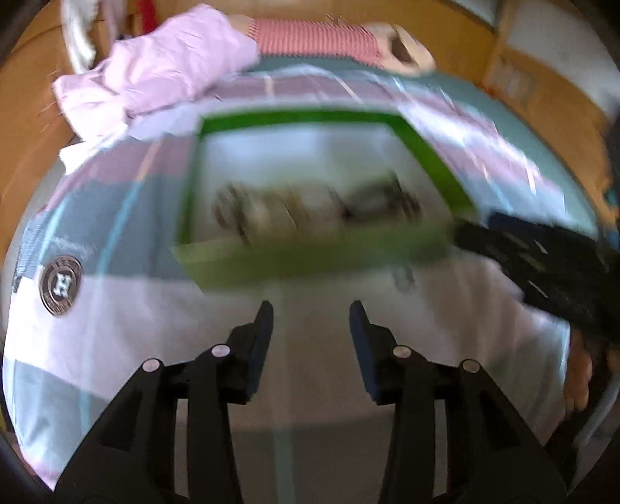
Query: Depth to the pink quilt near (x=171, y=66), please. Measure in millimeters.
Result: 355 mm
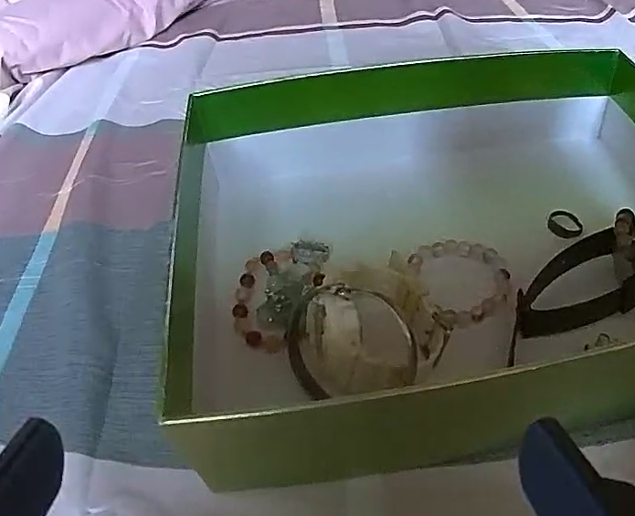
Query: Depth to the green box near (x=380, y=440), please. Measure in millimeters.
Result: 196 mm
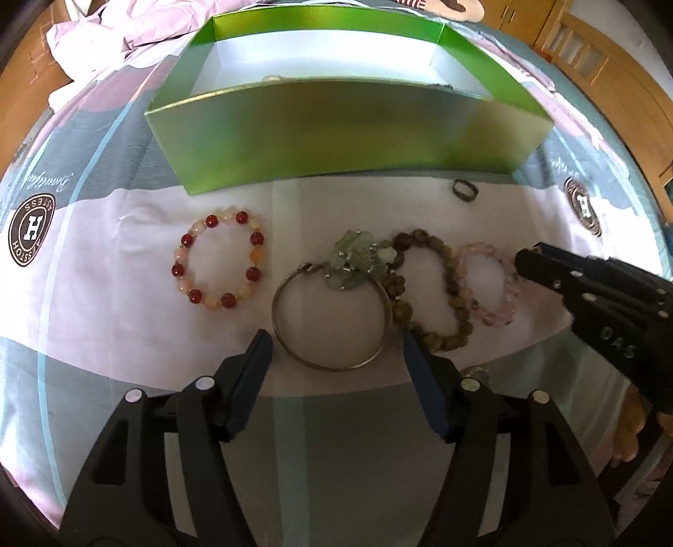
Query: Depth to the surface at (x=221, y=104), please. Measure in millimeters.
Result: 93 mm
